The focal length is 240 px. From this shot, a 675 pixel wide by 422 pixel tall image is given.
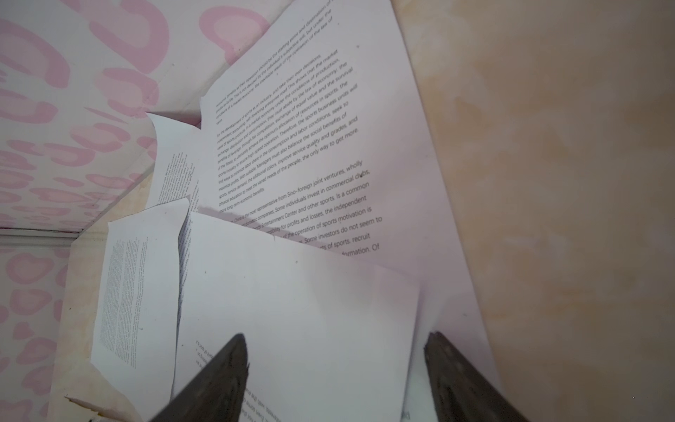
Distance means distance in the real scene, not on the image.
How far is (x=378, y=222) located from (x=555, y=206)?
0.069 m

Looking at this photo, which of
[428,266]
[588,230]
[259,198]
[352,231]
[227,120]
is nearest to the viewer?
[588,230]

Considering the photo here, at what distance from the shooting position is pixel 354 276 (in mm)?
127

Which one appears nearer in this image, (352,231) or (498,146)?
(498,146)

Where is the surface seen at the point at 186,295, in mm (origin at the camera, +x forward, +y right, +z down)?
(226, -143, 76)

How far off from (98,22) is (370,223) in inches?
10.17

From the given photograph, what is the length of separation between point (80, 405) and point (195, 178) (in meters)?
0.426

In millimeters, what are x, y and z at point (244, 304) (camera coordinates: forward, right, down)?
(175, -68, 64)

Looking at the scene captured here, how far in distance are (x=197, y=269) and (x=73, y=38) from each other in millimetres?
206

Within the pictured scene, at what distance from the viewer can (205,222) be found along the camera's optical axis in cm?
22.3

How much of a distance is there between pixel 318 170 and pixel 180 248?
0.187m

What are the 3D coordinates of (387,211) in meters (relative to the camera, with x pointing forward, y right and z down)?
(0.121, 0.027, 0.000)

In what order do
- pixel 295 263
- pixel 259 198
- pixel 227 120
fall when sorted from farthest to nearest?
pixel 227 120 > pixel 259 198 > pixel 295 263

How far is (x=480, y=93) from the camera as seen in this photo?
0.104m

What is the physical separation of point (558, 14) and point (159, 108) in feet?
1.136

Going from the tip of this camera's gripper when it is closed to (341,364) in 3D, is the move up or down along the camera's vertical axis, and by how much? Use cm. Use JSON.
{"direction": "down", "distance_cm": 2.5}

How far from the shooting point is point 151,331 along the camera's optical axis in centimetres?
25.9

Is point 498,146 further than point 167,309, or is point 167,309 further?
point 167,309

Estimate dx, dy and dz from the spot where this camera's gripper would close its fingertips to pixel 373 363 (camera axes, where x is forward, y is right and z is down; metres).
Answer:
(0.021, 0.019, 0.019)

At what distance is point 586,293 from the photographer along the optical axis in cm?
7.8

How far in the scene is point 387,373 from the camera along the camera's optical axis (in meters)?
0.111

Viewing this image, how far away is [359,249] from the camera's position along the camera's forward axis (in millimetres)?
127

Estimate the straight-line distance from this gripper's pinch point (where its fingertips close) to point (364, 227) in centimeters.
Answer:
5.6

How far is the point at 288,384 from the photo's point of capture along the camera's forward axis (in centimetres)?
14.3

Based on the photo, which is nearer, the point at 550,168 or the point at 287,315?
the point at 550,168

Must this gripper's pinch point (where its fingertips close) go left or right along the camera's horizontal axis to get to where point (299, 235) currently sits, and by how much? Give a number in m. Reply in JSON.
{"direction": "left", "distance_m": 0.023}

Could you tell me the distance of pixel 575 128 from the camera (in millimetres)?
84
